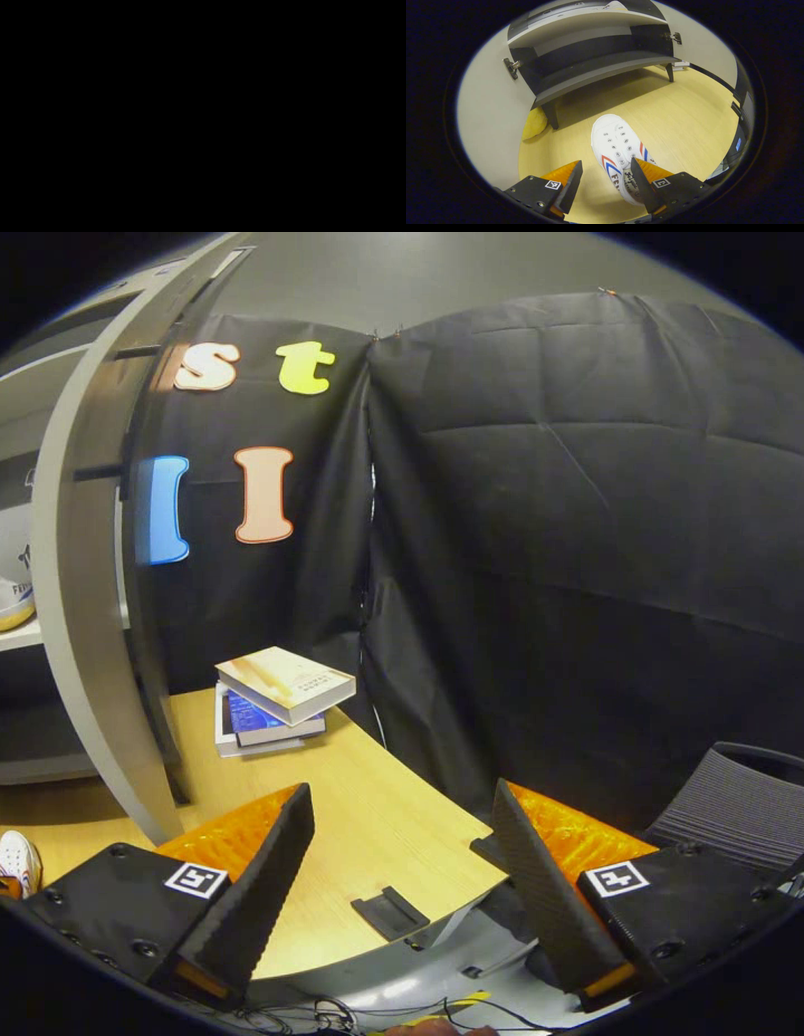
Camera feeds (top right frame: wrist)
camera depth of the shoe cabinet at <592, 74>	9 in
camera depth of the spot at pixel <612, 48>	16 in
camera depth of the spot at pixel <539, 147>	10 in
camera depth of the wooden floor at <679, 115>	9 in
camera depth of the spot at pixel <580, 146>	9 in
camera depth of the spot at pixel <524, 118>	5 in
